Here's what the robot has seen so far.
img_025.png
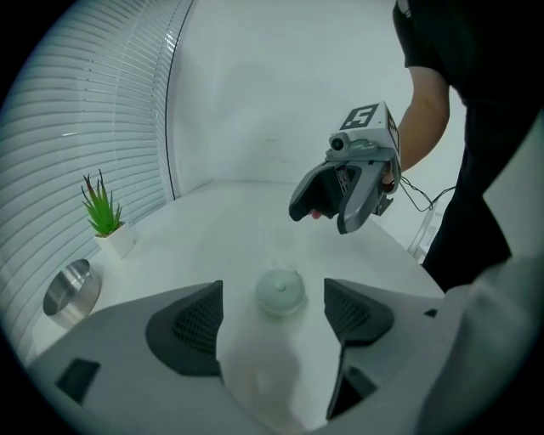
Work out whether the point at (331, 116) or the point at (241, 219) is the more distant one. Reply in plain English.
The point at (331, 116) lies farther out.
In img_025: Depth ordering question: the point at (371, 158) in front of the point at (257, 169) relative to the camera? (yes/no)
yes
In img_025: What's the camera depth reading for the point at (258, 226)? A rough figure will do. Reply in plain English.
Roughly 26 cm from the viewpoint.
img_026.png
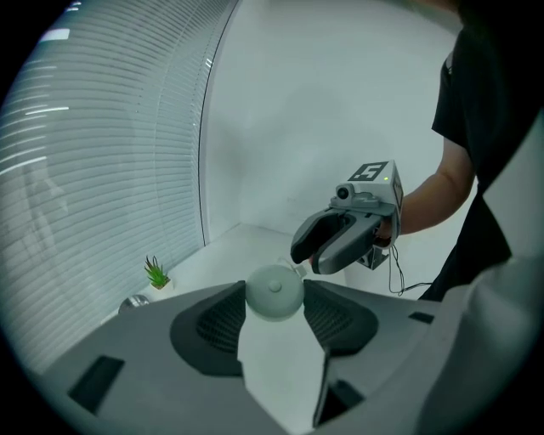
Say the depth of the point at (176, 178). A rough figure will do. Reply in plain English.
The depth is 38 cm.
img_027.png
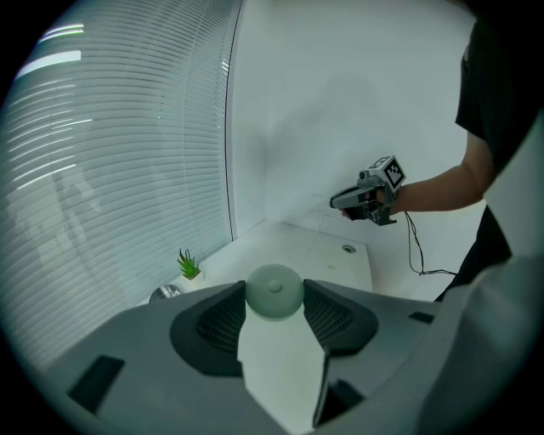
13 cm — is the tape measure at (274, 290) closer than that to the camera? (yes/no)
yes
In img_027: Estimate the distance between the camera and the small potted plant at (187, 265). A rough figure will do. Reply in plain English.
Close to 32 cm.
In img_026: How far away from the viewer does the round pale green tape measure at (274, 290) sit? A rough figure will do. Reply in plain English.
The camera is 9 cm from the round pale green tape measure at (274, 290).
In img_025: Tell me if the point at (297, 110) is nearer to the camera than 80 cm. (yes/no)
yes
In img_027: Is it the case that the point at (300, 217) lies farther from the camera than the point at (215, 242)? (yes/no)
yes
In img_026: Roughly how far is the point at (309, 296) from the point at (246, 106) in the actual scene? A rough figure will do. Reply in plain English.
About 86 cm apart.
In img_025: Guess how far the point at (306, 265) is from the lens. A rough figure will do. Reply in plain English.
The depth is 18 cm.
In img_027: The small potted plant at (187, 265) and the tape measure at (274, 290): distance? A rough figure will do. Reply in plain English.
It's about 35 cm.
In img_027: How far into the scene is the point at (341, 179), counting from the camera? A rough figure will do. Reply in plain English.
It's about 56 cm away.
